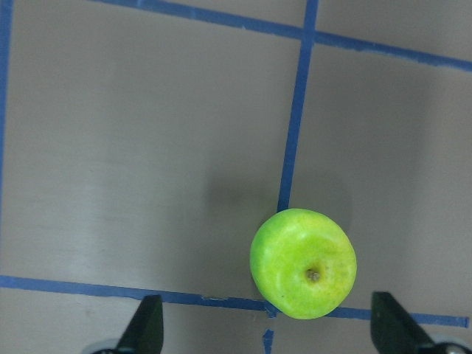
### Can the hand, opened 10 cm, get around the lime-green apple? Return JSON.
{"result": true}

